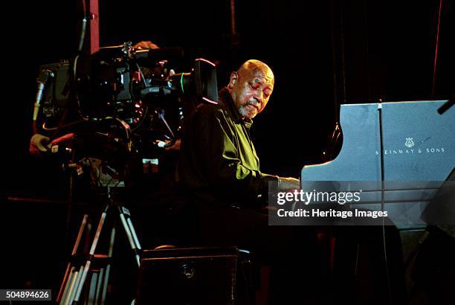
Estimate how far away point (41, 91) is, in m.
5.762
